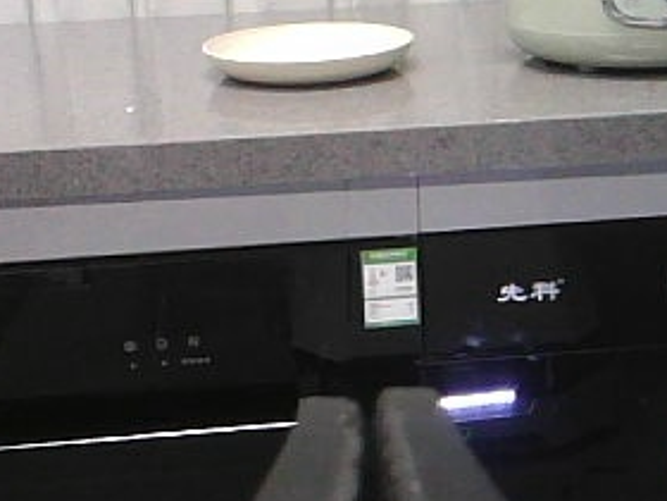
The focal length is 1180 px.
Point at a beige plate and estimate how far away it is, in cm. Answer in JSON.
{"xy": [320, 48], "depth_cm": 109.6}
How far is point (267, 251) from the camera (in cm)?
90.7
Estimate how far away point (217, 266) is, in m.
0.907
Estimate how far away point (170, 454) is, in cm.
93.6
